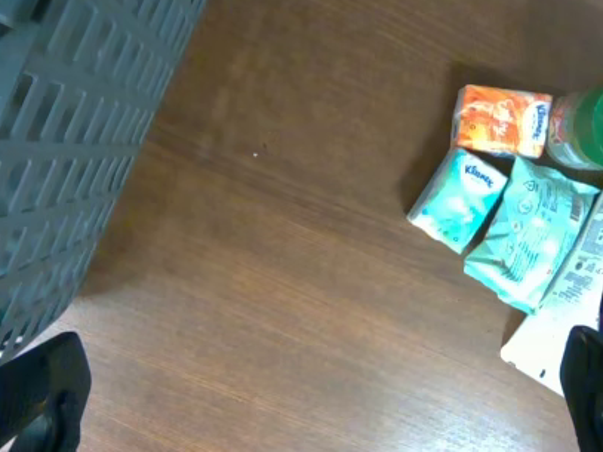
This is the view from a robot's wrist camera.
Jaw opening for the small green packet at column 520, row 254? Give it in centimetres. 6.3 centimetres
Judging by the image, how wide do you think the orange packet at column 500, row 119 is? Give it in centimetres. 5.4 centimetres
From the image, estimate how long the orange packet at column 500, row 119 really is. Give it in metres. 0.077 metres
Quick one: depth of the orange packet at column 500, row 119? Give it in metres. 0.397 metres
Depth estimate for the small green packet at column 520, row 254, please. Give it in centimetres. 38.5 centimetres
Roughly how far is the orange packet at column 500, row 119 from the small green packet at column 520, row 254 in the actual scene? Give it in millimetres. 111 millimetres
